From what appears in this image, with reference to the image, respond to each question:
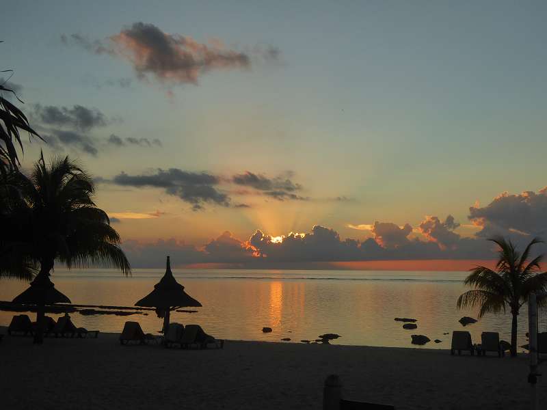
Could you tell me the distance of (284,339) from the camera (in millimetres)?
36719

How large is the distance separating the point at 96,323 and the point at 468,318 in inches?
1317

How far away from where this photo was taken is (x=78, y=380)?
12180 mm

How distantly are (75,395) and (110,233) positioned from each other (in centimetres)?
1137

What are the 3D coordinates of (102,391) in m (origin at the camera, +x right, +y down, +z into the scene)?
(-3.37, 3.67, 10.98)

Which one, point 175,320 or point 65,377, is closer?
point 65,377

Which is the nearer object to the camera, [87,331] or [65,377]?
[65,377]

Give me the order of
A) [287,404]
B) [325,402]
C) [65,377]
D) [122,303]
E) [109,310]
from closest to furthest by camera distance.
[325,402], [287,404], [65,377], [109,310], [122,303]

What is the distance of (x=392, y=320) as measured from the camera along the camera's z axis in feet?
171

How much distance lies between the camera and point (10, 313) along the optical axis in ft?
171

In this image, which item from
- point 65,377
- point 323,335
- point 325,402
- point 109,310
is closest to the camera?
point 325,402

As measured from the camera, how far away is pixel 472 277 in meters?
20.5

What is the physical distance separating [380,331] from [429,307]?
32.2 m

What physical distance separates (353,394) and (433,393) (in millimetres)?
1715

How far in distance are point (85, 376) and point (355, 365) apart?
752 centimetres

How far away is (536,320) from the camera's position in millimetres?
6445

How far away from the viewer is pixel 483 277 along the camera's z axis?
20.5 m

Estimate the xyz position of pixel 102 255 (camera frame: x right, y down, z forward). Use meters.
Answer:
(-6.67, 1.96, 21.80)

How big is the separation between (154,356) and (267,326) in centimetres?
3046

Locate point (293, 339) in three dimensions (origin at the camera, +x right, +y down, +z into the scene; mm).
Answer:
(1351, 9001, 37375)

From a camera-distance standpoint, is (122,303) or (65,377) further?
(122,303)

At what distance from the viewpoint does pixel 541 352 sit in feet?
60.4

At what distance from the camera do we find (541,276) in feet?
65.0
